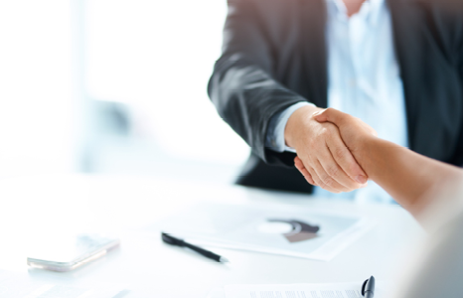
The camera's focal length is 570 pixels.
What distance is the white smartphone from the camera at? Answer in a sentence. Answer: I'd estimate 70.8 cm.
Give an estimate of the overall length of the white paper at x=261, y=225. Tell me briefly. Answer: Around 29.8 cm, longest side.
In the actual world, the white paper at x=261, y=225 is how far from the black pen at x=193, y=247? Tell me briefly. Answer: About 12.8 cm apart.
